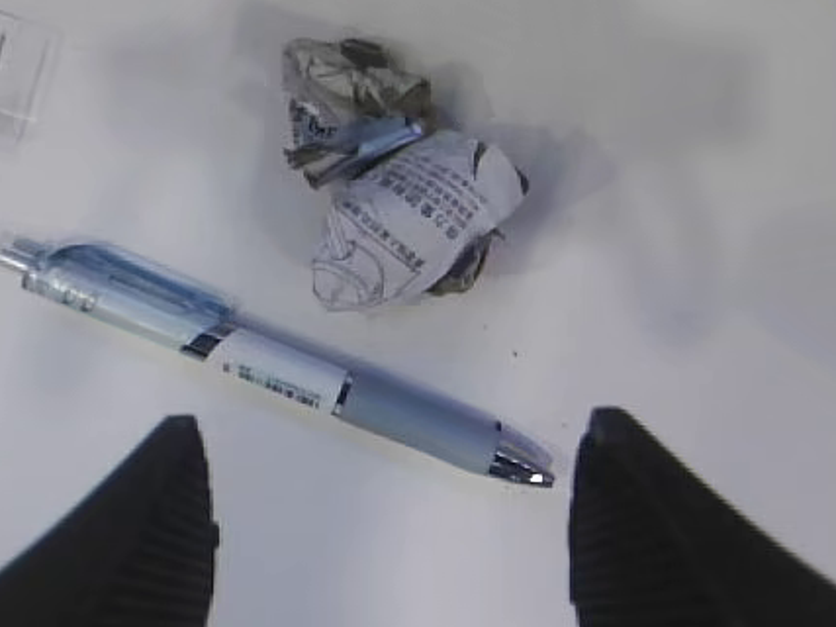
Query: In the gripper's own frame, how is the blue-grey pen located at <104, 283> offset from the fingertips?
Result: Left by 2.6 inches / down by 1.4 inches / forward by 4.5 inches
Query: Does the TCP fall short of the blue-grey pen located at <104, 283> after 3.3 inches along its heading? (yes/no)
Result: Yes
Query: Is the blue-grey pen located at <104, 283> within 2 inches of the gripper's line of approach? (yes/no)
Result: No
